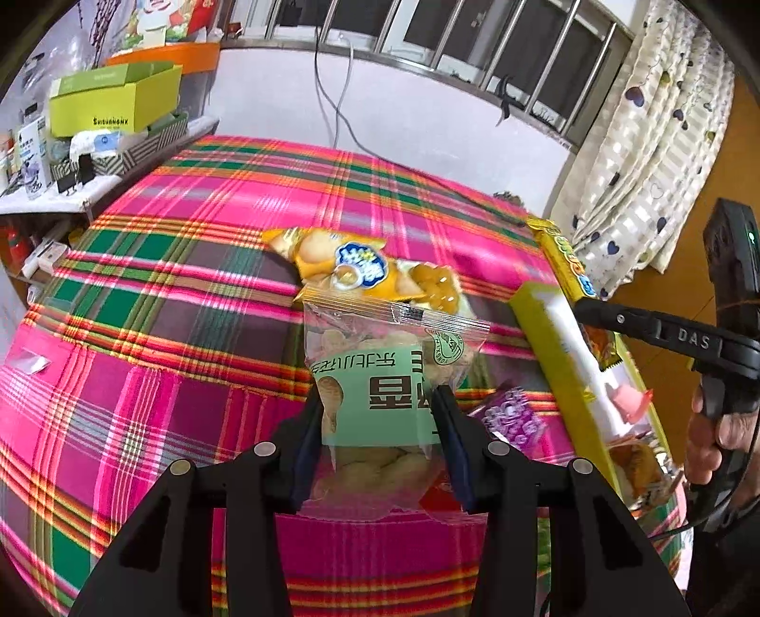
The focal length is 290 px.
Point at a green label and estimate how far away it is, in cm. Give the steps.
Position in the image: (381, 399)
Opposite edges: (325, 408), (425, 392)
Span in the image = sqrt((425 - 325)^2 + (408 - 392)^2) = 101 px
Physical span: about 3.4 cm
Distance = focal length * physical span / span in the image = 290 * 3.4 / 101 = 9.8 cm
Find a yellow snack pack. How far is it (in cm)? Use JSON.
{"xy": [331, 260], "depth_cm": 19.1}
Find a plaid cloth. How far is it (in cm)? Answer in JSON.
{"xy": [167, 326], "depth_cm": 16.9}
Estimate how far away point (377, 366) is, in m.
0.100
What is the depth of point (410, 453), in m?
0.088
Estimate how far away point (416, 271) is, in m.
0.265
